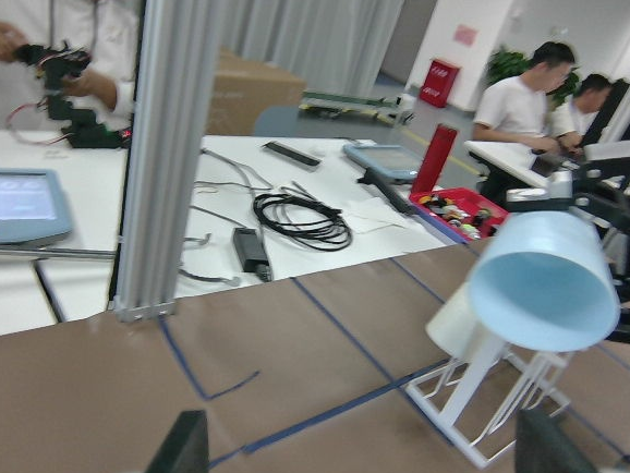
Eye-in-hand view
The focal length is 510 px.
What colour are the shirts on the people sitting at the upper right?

Their shirts are white.

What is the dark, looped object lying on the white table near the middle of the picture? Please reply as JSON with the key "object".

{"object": "coiled black cable"}

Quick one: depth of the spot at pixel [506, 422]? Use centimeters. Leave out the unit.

67.3

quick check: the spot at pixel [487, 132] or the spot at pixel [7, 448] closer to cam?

spot at pixel [7, 448]

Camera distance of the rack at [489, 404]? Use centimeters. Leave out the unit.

69.0

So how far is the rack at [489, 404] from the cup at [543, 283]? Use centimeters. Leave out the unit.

37.9

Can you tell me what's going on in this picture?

It shows a robotics workspace with cups at a white wire rack on a brown tabletop marked with blue lines, while people work at white tables in the background.

